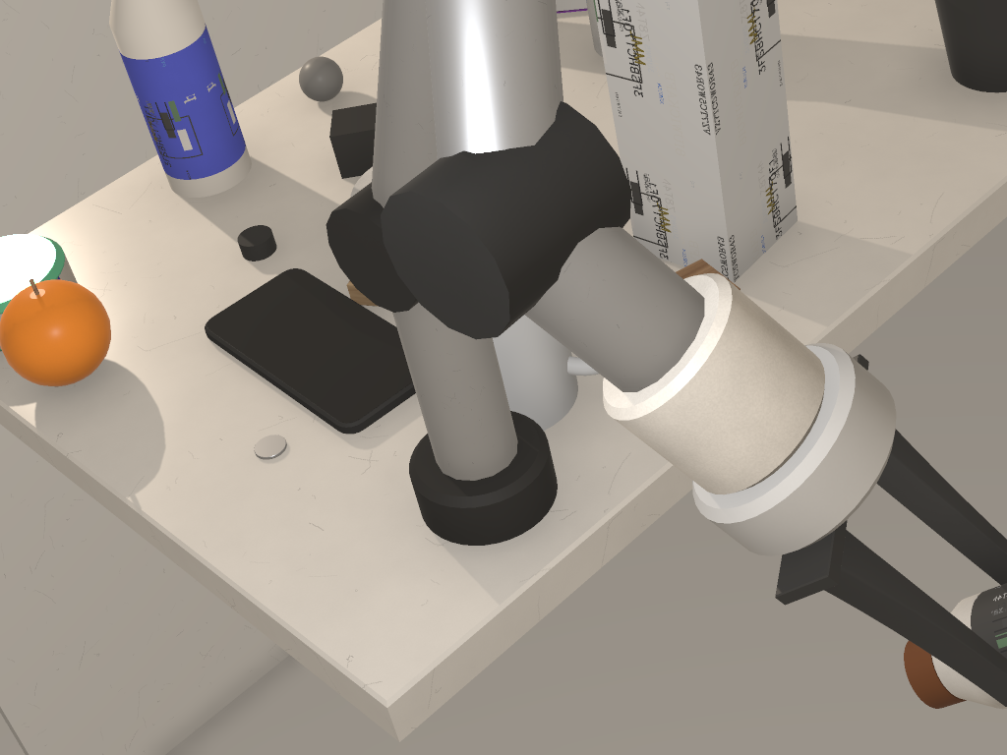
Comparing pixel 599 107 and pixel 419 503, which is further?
pixel 599 107

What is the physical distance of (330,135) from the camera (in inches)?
44.41

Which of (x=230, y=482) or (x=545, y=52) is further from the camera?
(x=230, y=482)

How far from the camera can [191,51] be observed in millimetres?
1101

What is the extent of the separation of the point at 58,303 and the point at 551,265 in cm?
54.2

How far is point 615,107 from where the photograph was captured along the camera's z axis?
0.958 meters

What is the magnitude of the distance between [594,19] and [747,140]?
270mm

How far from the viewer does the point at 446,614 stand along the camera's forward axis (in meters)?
0.829

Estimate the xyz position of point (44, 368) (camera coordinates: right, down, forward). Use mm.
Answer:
(-268, -5, 995)

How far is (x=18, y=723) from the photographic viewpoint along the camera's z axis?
5.871 ft

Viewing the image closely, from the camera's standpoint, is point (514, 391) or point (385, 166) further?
point (514, 391)

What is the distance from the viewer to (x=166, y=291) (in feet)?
3.560

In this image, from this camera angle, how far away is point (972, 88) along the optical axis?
108.8 centimetres

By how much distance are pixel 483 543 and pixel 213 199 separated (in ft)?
1.354

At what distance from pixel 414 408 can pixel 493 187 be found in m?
0.443

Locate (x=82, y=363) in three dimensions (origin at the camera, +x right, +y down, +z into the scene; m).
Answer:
(-0.248, -0.008, 1.002)

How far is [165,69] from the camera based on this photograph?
109.9cm
